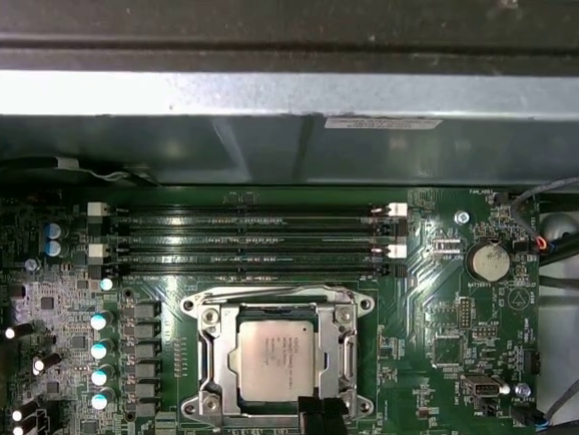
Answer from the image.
Teleop here, how wide is the coin battery so I can set the jaws in centimeters?
2.4
In the actual world, the coin battery at pixel column 490, row 262 is how far from the green motherboard at pixel column 443, row 341 in centimeters?
4.9
Can you tell how far the cpu cover is from the camera in centimeters?
20.5
